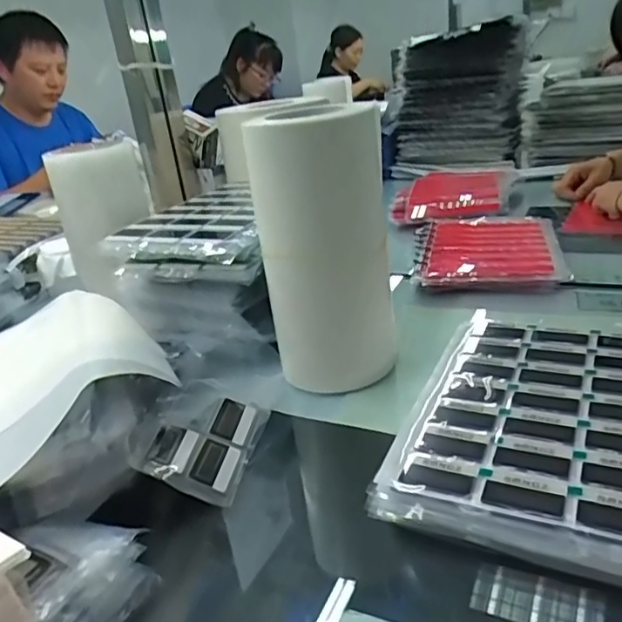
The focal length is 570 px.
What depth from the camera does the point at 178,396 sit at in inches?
21.24

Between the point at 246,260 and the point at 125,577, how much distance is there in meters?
0.329

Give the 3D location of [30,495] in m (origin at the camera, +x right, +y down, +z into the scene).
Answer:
(-0.216, 0.142, 0.441)

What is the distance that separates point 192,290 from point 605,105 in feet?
4.657

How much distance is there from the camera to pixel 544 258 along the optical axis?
0.815 metres

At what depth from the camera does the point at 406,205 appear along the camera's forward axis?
3.659ft

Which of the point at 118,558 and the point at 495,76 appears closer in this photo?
the point at 118,558

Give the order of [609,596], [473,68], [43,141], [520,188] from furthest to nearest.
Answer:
[43,141], [473,68], [520,188], [609,596]

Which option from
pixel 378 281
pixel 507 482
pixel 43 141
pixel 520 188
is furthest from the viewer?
pixel 43 141

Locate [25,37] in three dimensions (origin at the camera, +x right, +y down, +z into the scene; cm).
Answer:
(-80.4, -77.2, 161.5)

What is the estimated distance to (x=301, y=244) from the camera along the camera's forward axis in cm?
57.3

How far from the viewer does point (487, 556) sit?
39.4 centimetres

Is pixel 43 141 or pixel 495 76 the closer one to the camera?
pixel 495 76

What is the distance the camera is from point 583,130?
1591 millimetres

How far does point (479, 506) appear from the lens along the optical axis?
40.4 centimetres

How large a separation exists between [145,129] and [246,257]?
0.470 metres

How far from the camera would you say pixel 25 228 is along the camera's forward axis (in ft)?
3.510

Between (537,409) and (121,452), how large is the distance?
1.149 feet

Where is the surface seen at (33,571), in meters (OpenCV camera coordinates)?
(-0.180, 0.169, 0.371)

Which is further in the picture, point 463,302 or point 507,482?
point 463,302

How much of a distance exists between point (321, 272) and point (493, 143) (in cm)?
116.7

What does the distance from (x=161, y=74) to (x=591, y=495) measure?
880 mm

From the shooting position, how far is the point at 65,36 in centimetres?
167.7
